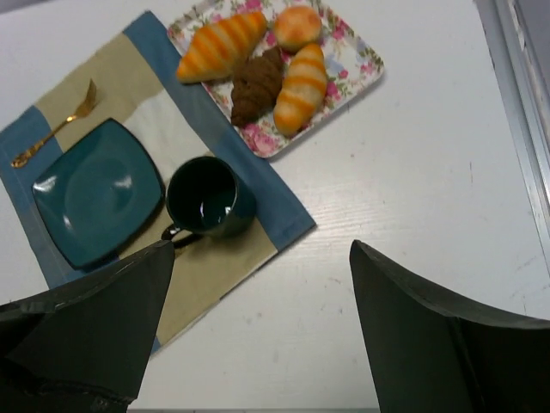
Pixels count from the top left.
Input: what depth is the striped croissant at [221, 45] at
In cm, please.
Output: 46.4 cm.
Input: what depth is the dark teal mug at [204, 198] at
In cm, please.
Output: 45.6 cm.
Input: what depth is the striped roll at [300, 89] at
In cm, please.
Output: 43.7 cm.
Input: what depth is the floral tray at [365, 64] at
In cm, please.
Output: 46.3 cm.
